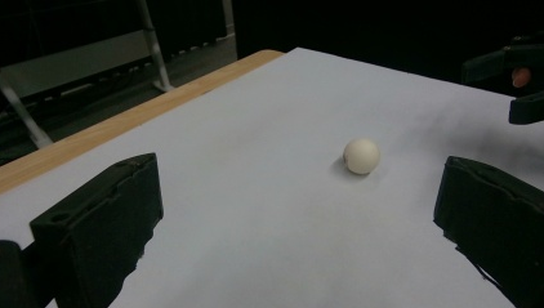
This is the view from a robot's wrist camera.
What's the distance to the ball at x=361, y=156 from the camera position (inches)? The camera is 11.6 inches from the ball at x=361, y=156.
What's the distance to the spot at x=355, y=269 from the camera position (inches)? The camera is 9.1 inches from the spot at x=355, y=269.
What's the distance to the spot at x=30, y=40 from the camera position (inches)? The camera is 57.9 inches from the spot at x=30, y=40.
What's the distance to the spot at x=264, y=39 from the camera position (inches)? The camera is 54.8 inches from the spot at x=264, y=39.
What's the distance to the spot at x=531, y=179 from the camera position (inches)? The camera is 12.2 inches from the spot at x=531, y=179.
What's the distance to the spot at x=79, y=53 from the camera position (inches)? The camera is 58.1 inches from the spot at x=79, y=53.
